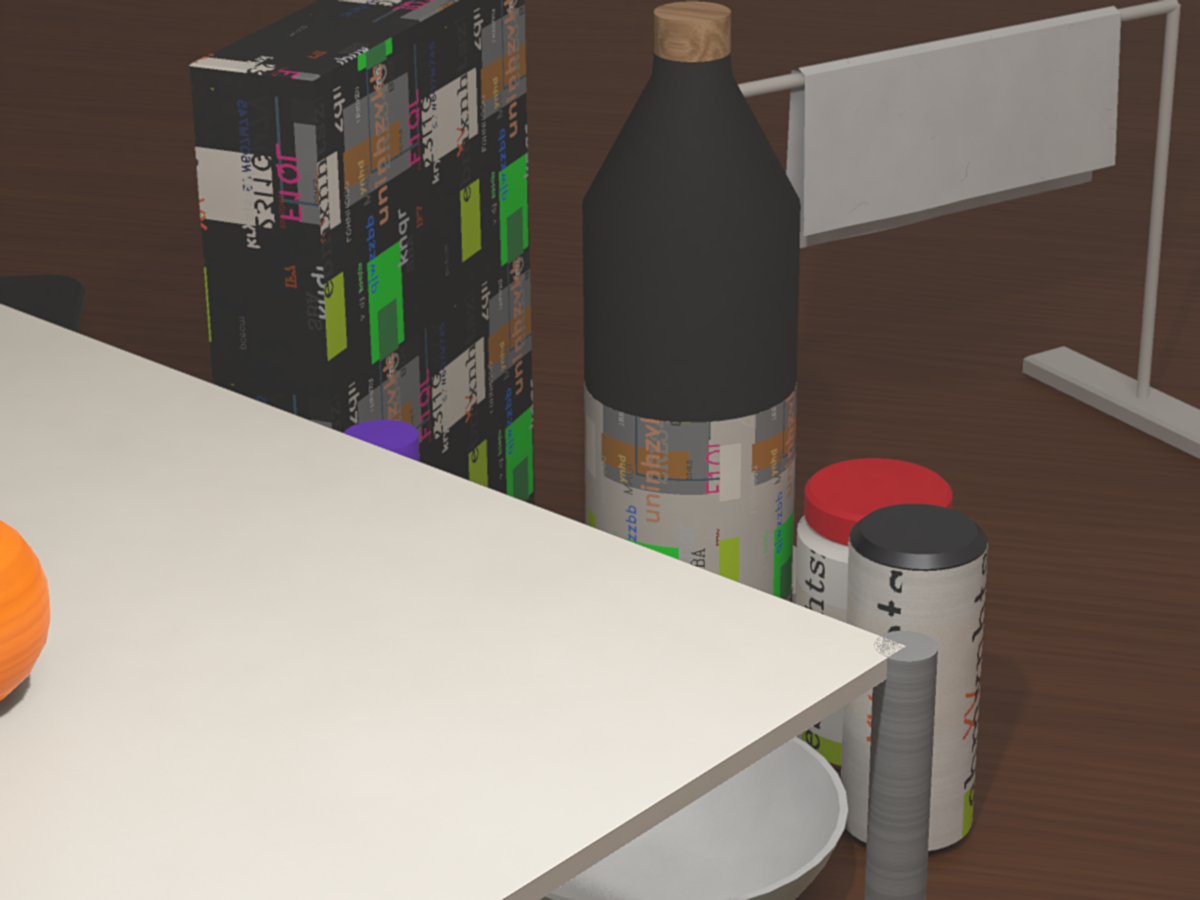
Based on this photo, what's the distance between the box at 376,224 and the bottle at 693,319? No need to be exact. Spell it out. sixteen centimetres
Based on this photo, what's the distance between point 574,494 and point 422,301? No need to be exact. Spell it out. twenty-two centimetres
Based on this photo, what's the distance between point 808,758 and point 675,527? No need to be exact. Spell it out. eleven centimetres
Based on this photo, what's the distance between point 135,38 and point 940,554? No need to be exact. Spell it out. one hundred thirty-one centimetres
